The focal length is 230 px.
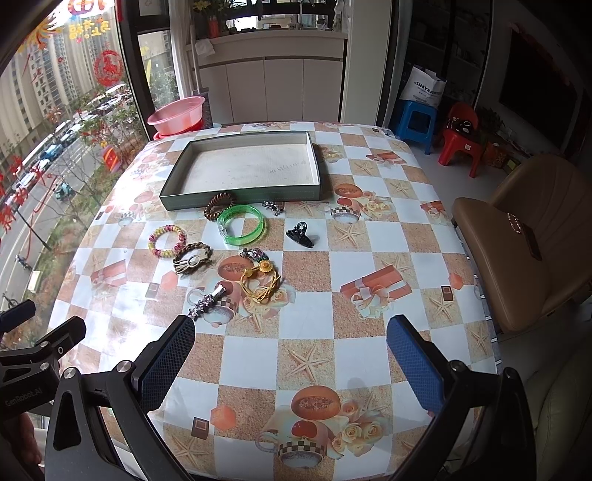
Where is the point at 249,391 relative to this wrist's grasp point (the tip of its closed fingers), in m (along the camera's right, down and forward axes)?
(-0.046, 0.118, 0.088)

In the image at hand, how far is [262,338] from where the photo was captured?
25.7 centimetres

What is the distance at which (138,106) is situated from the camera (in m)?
1.010

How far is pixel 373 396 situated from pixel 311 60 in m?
1.828

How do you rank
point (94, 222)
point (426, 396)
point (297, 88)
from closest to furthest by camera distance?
point (426, 396)
point (94, 222)
point (297, 88)

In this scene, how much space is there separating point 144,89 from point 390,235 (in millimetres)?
1621

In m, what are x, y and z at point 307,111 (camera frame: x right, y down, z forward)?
(0.138, -1.127, 1.569)

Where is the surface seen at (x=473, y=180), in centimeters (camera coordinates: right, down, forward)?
(156.5, -61.6, 140.4)

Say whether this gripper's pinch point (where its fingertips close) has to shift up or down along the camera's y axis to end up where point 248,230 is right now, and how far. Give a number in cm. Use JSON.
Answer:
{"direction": "up", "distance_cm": 7.1}

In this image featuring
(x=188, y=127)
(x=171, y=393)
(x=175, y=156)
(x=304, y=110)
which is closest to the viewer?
(x=171, y=393)

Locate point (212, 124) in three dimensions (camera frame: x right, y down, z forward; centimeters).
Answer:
(-60.5, -100.7, 151.0)

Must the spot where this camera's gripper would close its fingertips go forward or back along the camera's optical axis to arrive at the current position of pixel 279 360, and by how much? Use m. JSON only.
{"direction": "forward", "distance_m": 0.111}

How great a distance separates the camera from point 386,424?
0.601 ft

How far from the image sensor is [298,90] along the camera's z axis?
141.7 cm

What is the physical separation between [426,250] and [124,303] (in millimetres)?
489

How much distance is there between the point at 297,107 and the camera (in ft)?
5.053

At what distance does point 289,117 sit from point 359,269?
172.9 centimetres

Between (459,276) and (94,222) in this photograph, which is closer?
(459,276)

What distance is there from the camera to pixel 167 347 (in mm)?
80

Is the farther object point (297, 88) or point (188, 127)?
point (297, 88)

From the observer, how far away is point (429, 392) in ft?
0.201

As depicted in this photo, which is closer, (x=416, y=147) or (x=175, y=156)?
(x=175, y=156)

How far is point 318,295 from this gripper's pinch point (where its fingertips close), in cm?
16.6

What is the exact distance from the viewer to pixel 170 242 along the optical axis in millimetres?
342

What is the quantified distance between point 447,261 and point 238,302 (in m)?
0.334

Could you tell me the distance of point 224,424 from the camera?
0.190m

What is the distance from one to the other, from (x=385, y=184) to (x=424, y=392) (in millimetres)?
431
